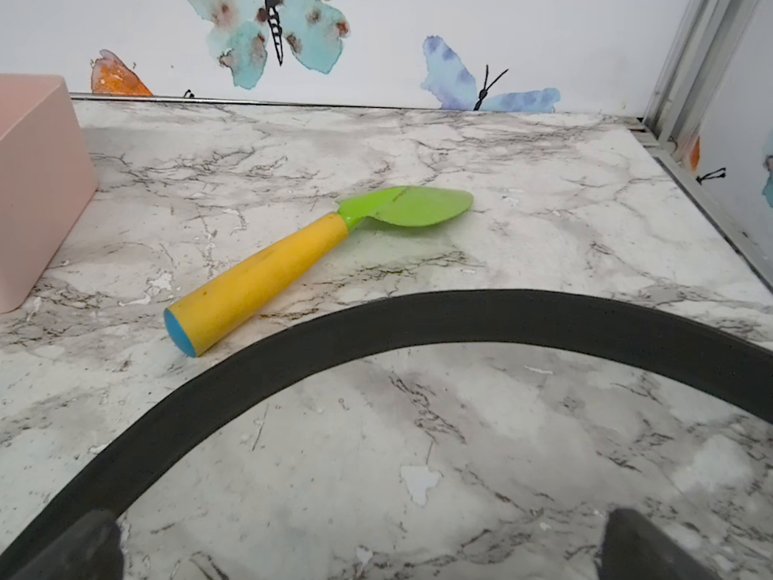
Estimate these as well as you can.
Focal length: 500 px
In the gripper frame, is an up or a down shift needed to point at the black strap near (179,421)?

The gripper should go down.

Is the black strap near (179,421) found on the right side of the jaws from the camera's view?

Nope

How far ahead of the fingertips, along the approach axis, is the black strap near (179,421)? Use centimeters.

The black strap near (179,421): 8.4 cm.

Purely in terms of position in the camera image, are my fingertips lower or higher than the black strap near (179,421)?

In the camera image, the fingertips appear lower than the black strap near (179,421).

